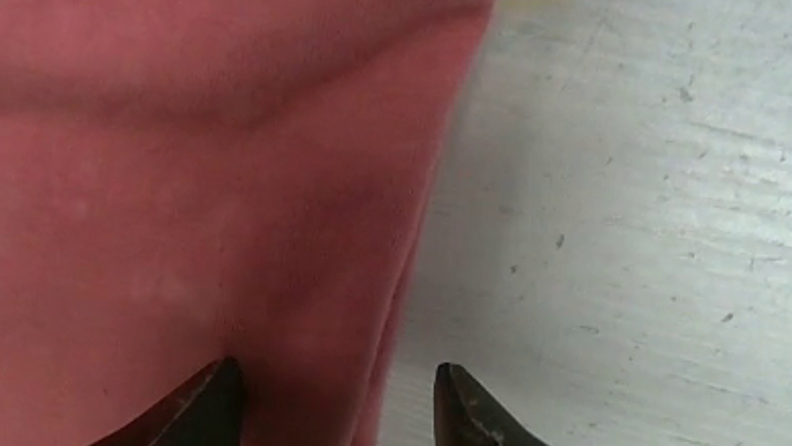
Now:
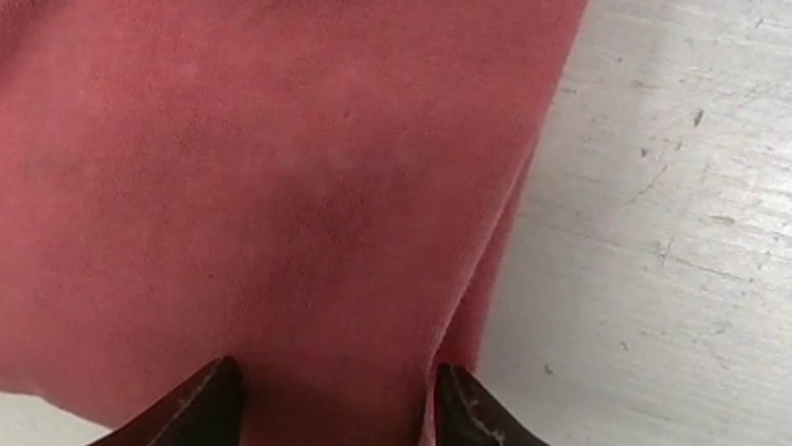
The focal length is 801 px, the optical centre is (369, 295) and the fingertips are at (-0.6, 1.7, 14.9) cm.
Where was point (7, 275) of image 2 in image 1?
out of view
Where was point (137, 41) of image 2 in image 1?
[30, 182]
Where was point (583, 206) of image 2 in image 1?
[460, 314]
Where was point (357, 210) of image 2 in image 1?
[238, 333]
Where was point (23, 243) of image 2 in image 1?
out of view
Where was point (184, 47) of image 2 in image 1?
[74, 187]
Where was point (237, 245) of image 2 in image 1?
[129, 364]
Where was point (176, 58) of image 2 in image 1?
[67, 196]
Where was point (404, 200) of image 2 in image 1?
[281, 322]
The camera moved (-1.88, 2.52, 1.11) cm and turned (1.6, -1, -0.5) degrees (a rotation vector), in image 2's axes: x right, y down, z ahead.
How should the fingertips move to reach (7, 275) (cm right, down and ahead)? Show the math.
In image 1: out of view, so can't triangulate
Estimated depth ≈ 15.8 cm
Right of the camera = (x - centre x) × depth / focal length = (7 - 369) × 15.8 / 801 = -7.1 cm
Down from the camera = (y - centre y) × depth / focal length = (275 - 295) × 15.8 / 801 = -0.4 cm
Offset = (right, down, depth) - fingertips = (-7.1, -0.4, 15.8) - (-0.6, 1.7, 14.9) = (-6.5, -2.1, 0.9) cm
Between the fingers? no
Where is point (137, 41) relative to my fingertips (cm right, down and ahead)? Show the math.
In image 1: (30, 182)
Lens distortion: small
Without the rotation = (30, 182) rotated by (-1.6, 1, 0.5) degrees = (48, 203)
Disparity in y = 203 - 41 = 162 px
Pixels from centre = 203 - 295 = -92 px
Depth = (focal length × move down - pixels from centre × move ahead) / disparity = (801 × 2.52 - (-92) × 1.11) / 162 = (2018.52 - (-102.12)) / 162 = 2120.64 / 162 = 13.1 cm
Right of the camera = (x - centre x) × depth / focal length = (137 - 369) × 13.1 / 801 = -3.8 cm
Down from the camera = (y - centre y) × depth / focal length = (41 - 295) × 13.1 / 801 = -4.2 cm
Offset = (right, down, depth) - fingertips = (-3.8, -4.2, 13.1) - (-0.6, 1.7, 14.9) = (-3.2, -5.9, -1.8) cm
Between the fingers? no
